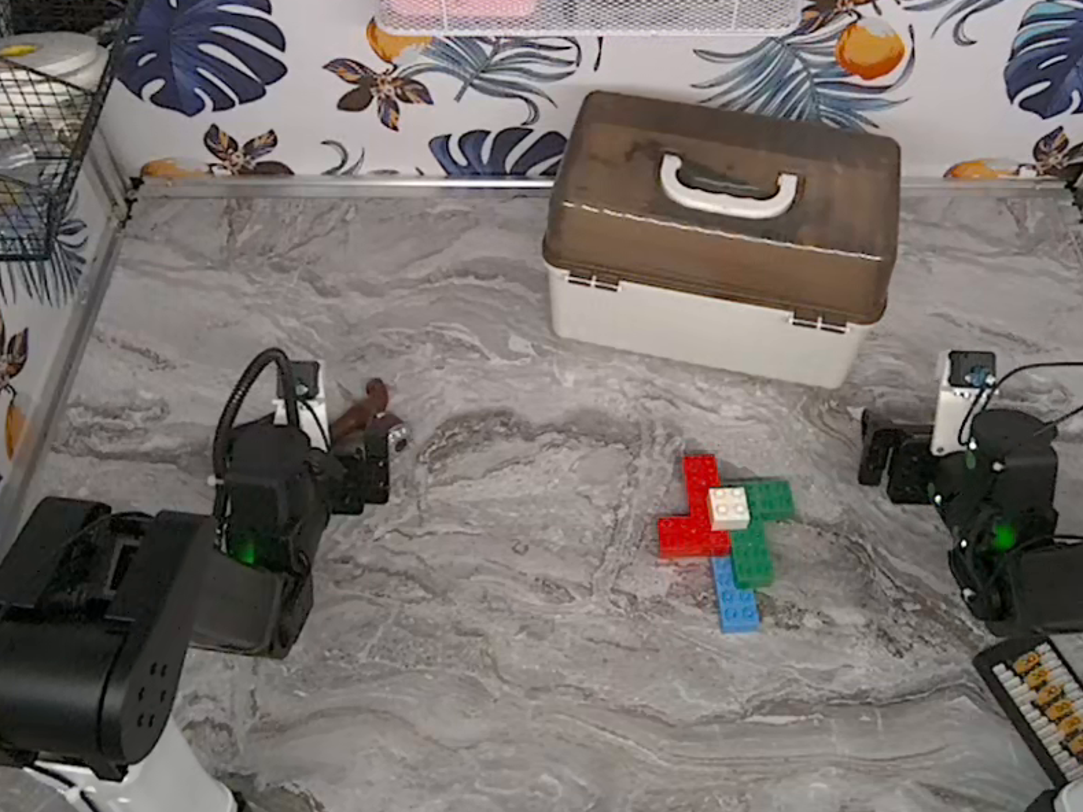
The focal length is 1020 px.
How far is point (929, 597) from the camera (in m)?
0.917
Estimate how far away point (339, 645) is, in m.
0.891
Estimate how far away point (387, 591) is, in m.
0.926
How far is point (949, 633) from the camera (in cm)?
90.1
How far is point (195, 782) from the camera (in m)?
0.626
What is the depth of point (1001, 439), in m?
0.761
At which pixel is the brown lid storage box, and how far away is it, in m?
(680, 237), 0.928 m
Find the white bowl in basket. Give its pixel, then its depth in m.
(7, 81), 0.811 m
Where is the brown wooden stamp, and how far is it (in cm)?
(357, 419), 100.5 cm
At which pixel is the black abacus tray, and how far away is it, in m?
(1037, 683), 0.851 m
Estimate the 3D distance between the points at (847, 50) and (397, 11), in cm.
50.7
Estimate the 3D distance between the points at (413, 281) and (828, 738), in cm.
62.2
